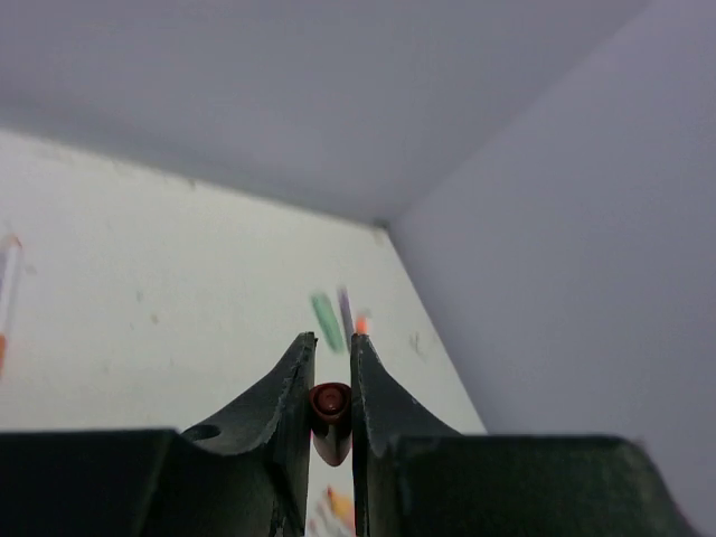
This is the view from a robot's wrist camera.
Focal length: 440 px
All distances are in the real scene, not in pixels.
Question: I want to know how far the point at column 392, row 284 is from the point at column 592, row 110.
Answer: 44.5 cm

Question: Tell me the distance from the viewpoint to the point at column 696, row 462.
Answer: 61.3 cm

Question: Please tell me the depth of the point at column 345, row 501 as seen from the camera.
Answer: 43.1 cm

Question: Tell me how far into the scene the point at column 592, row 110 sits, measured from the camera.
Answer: 72.3 cm

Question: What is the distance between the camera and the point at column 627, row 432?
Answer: 66.7 cm

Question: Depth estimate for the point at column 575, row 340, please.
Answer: 72.0 cm

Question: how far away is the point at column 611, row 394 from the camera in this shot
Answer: 68.3 cm

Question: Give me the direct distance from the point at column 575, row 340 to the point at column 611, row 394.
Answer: 9.6 cm

